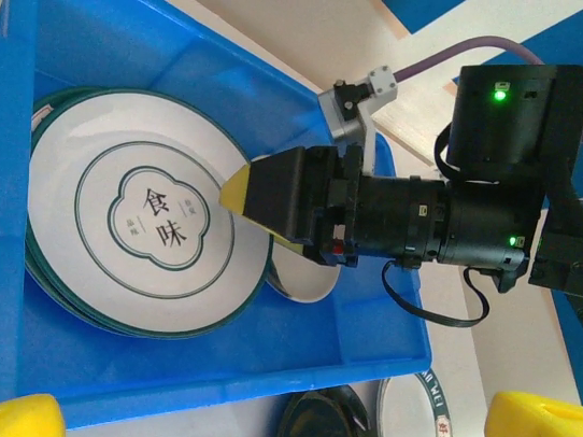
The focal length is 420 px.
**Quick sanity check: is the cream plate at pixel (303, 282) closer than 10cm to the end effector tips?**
no

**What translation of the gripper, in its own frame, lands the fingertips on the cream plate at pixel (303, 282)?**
3.4cm to the right, 13.3cm down, 30.1cm forward

